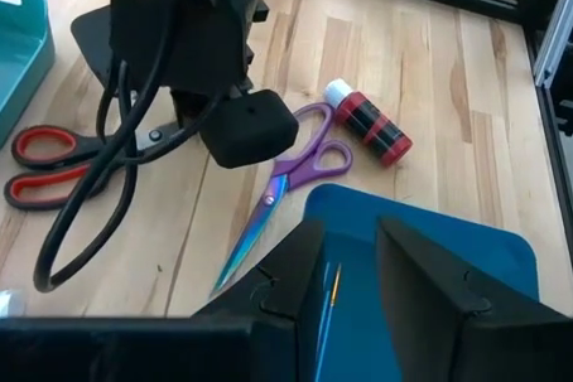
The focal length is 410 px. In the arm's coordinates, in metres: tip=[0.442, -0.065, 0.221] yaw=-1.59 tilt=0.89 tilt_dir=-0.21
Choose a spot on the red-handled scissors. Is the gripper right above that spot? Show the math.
Red-handled scissors: pixel (68, 163)
Going straight down, the gripper lands at: (259, 334)
Error right in the image ≈ -0.163 m
Error up in the image ≈ 0.122 m
Image right, in the arm's axes = (cos(yaw), sin(yaw)) = (cos(-1.59), sin(-1.59)) = (-0.019, -1.000)
Image up, in the arm's axes = (-sin(yaw), cos(yaw)) = (1.000, -0.019)
Move = error right × image right + error up × image up = -0.163 × (-0.019, -1.000) + 0.122 × (1.000, -0.019) = (0.125, 0.161) m
Goal = tip + move = (0.442, -0.065) + (0.125, 0.161) = (0.567, 0.096) m
Distance to move = √(0.125² + 0.161²) = 0.204 m
Lined up (within 0.02 m)? 0.204 ≥ 0.02, so no
